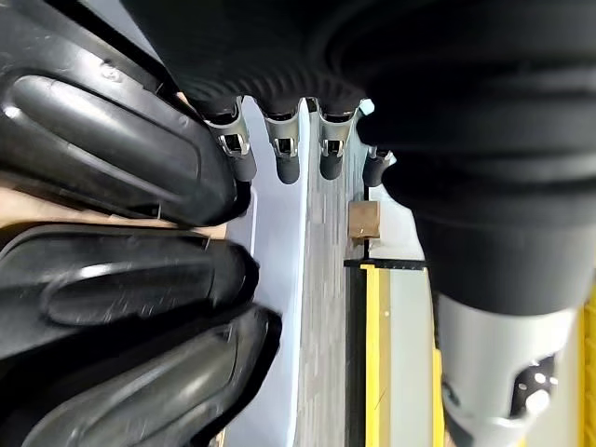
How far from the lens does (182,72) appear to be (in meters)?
0.08

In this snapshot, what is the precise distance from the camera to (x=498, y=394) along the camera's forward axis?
0.213ft

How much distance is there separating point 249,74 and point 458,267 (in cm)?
7.0

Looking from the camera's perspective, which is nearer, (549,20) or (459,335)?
(549,20)

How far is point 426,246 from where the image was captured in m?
0.07

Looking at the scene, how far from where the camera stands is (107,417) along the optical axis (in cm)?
17.2

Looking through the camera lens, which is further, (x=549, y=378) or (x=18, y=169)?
(x=18, y=169)

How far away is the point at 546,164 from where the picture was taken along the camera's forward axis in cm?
4.8

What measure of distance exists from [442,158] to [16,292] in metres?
0.23

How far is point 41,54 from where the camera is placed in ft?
0.56

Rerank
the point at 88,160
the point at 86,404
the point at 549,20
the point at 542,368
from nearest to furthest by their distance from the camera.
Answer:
the point at 549,20, the point at 542,368, the point at 86,404, the point at 88,160

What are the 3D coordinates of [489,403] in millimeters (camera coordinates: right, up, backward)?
(42, -37, -67)

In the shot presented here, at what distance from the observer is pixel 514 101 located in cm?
4.5

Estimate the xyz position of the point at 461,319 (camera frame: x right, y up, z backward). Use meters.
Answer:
(0.035, -0.018, -0.066)

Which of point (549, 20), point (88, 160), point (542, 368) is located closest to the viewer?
point (549, 20)

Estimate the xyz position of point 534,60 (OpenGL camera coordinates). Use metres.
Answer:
(0.033, 0.026, -0.041)

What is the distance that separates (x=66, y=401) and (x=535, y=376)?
0.20 meters

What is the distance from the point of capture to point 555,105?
4.4 cm

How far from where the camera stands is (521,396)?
0.207ft

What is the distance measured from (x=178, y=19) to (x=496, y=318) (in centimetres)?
9.3

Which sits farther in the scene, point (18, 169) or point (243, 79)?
point (18, 169)

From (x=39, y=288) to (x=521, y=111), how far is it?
0.24 m

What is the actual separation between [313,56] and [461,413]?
92 mm
